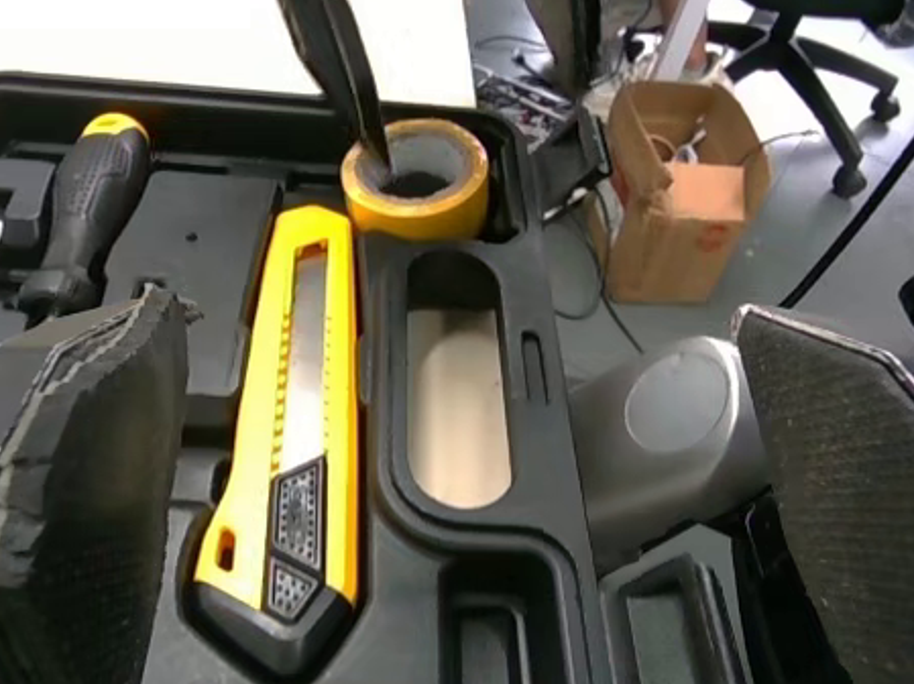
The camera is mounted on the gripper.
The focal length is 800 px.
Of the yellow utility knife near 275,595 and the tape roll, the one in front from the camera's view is the yellow utility knife.
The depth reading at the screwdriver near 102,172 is 10 in.
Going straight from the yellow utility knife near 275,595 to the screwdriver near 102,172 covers 6 in.
